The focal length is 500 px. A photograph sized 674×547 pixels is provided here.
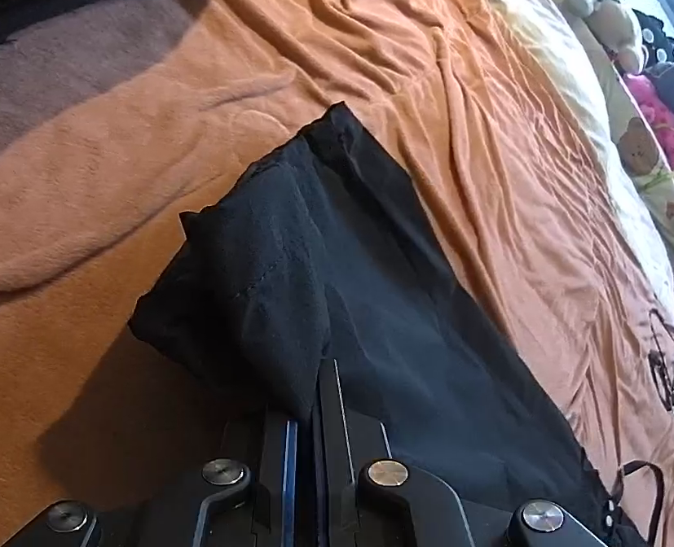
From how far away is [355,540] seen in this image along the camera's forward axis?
0.07 metres

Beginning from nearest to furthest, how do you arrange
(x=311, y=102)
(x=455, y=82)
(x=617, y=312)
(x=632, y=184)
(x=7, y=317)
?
(x=7, y=317)
(x=311, y=102)
(x=455, y=82)
(x=617, y=312)
(x=632, y=184)

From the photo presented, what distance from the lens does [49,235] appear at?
155 mm

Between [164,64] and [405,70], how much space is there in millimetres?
276

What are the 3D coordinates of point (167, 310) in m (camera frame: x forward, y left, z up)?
(0.123, 0.043, -0.010)

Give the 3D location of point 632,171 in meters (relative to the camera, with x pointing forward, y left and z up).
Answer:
(1.508, -1.038, 0.336)

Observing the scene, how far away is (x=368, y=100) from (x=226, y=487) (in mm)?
356

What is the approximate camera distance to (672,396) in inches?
30.98

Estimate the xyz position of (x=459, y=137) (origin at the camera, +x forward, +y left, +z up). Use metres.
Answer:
(0.461, -0.119, 0.129)

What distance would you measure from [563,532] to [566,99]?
1.01 m

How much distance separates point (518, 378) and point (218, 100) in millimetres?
241

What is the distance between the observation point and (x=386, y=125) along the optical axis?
382mm

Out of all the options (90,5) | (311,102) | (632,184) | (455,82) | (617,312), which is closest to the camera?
(90,5)

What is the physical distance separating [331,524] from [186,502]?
23 millimetres

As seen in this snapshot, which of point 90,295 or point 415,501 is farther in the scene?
point 90,295

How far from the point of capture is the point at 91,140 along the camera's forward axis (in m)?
0.19

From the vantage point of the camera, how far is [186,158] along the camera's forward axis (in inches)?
8.56

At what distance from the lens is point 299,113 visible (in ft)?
1.01

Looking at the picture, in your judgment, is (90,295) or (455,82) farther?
(455,82)

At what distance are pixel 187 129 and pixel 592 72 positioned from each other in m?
1.32

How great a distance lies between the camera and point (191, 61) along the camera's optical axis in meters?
0.25

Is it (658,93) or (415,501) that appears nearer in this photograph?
(415,501)

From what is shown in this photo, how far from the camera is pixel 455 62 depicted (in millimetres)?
568
